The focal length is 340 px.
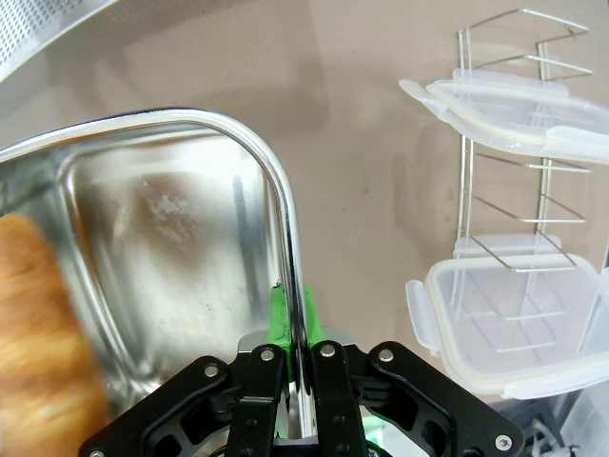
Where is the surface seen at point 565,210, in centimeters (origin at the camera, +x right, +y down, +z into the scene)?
(27.5, -2.6, 29.4)

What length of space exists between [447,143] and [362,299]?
174 millimetres

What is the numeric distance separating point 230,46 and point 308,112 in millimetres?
95

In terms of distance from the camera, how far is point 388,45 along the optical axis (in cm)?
26.4

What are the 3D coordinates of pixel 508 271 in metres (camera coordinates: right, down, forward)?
(0.210, 0.037, 0.316)

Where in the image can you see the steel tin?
(172,220)

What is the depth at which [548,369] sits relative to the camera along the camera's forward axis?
0.621 ft

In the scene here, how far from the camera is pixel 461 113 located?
158mm

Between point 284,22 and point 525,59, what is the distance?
8.97 inches

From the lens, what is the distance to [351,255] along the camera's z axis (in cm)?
33.2

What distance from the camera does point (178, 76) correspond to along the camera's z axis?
11.26 inches

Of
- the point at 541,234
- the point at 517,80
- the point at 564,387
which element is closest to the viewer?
the point at 564,387

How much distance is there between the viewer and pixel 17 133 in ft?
1.03

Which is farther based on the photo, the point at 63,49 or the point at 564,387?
the point at 63,49

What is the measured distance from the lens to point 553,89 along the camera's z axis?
255 mm

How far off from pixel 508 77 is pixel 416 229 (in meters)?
0.17

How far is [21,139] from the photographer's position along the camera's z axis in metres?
0.32

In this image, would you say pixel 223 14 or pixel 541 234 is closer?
pixel 223 14
